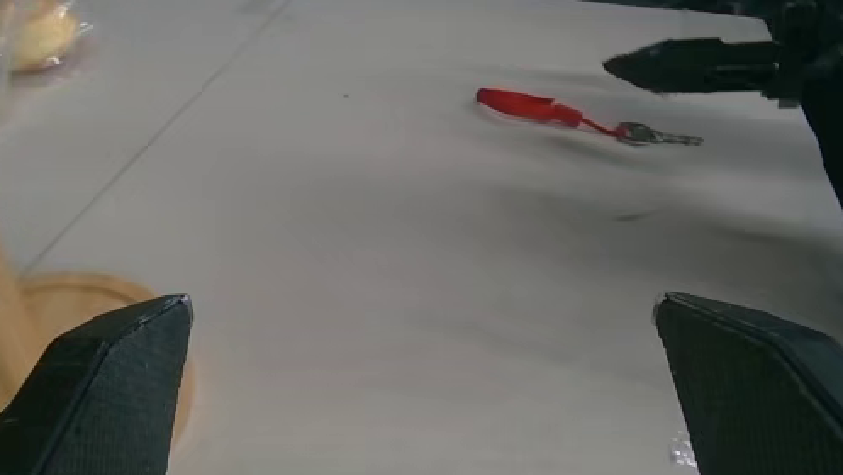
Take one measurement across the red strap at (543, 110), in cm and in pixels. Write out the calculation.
True size ≈ 7.5 cm
Endpoints: (478, 97), (592, 120)
Size in the image = sqrt((592 - 478)^2 + (120 - 97)^2) = 116 px
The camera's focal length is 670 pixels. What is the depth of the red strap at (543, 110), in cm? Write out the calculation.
Distance = focal length * true size / size in the image = 670 * 7.5 / 116 = 43.3 cm
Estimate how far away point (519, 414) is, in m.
0.256
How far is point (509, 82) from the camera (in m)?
0.470
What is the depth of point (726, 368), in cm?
8.2
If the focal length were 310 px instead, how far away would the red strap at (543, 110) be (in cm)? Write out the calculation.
Distance = focal length * true size / size in the image = 310 * 7.5 / 116 = 20.0 cm
